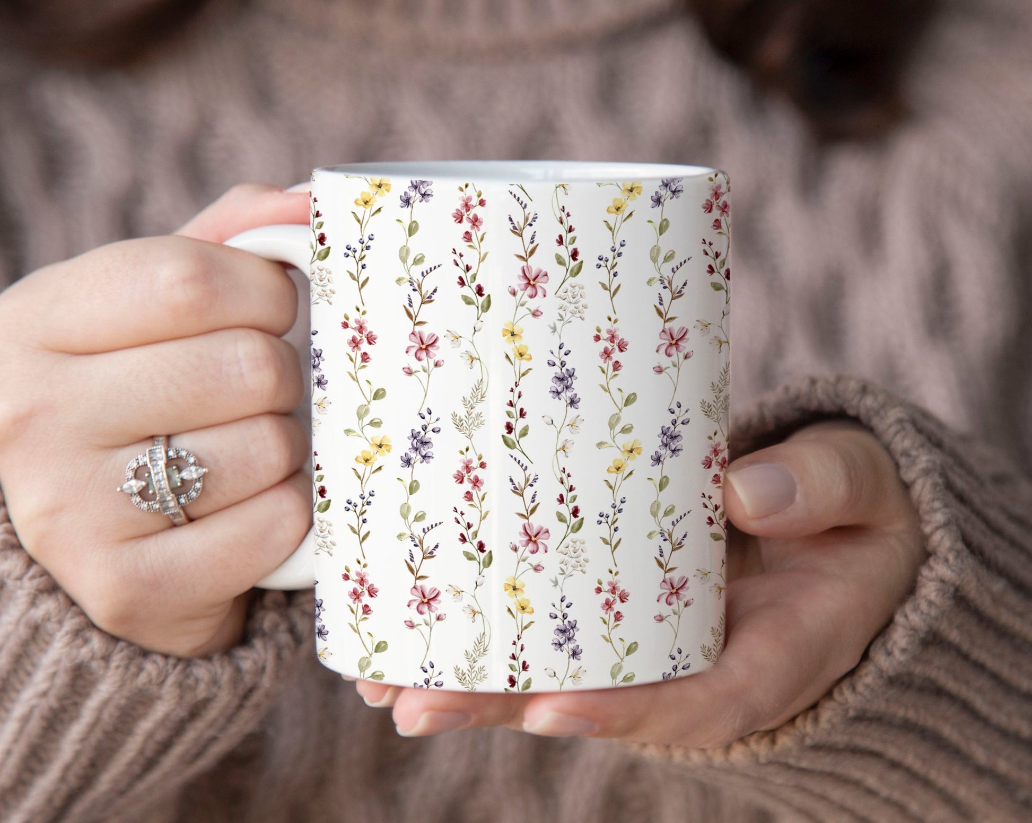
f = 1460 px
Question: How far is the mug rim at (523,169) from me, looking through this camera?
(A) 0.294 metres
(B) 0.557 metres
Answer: A

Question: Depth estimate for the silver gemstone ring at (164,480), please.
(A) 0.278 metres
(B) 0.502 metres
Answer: A

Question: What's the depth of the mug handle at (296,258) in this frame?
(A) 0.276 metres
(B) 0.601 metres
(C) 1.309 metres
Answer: A

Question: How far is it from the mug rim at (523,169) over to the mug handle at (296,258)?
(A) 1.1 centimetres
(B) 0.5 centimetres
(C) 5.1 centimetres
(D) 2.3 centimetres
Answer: C

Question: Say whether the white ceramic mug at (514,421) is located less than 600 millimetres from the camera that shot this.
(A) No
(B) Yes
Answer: B

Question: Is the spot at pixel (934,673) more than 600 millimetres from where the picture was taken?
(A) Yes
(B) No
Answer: B

